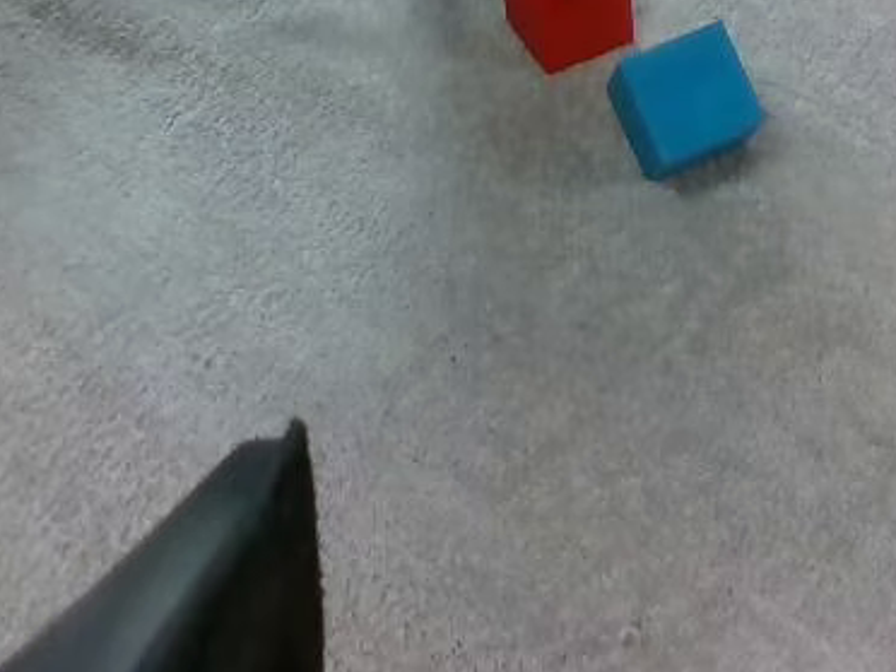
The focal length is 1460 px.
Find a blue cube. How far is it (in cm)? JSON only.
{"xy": [682, 97], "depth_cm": 51.0}
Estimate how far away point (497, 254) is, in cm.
51.4
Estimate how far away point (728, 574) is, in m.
0.423
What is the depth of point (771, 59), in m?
0.563
